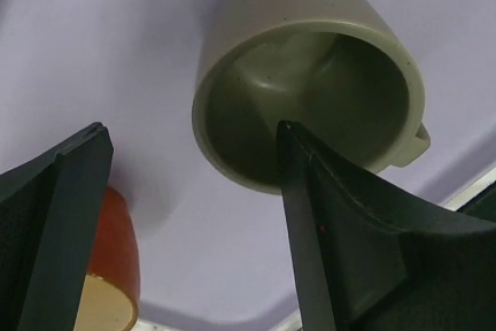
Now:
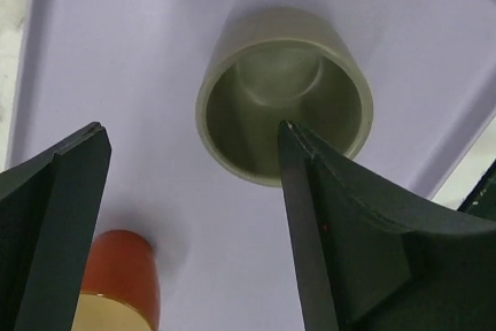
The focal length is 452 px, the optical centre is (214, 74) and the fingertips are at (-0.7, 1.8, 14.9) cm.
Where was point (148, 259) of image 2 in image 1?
[125, 217]
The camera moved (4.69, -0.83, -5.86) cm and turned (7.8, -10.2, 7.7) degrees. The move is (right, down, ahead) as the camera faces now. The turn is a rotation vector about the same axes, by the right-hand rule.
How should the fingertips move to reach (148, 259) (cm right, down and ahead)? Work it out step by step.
Same point in image 1: (125, 217)
Lens distortion: small
Corrected for the turn = (125, 217) rotated by (-7.8, 10.2, -7.7) degrees = (229, 291)
Shift in x = 229 - 148 = 81 px
Pixels from centre = 229 - 214 = 15 px
Depth = (focal length * move right - pixels from centre * move ahead) / shift = (452 * 4.69 - 15 * (-5.86)) / 81 = (2119.88 - (-87.9)) / 81 = 2207.78 / 81 = 27.3 cm
Right of the camera = (x - centre x) * depth / focal length = (148 - 214) * 27.3 / 452 = -4.0 cm
Down from the camera = (y - centre y) * depth / focal length = (259 - 74) * 27.3 / 452 = 11.2 cm
Offset = (right, down, depth) - fingertips = (-4.0, 11.2, 27.3) - (-0.7, 1.8, 14.9) = (-3.3, 9.4, 12.4) cm
Between the fingers? no
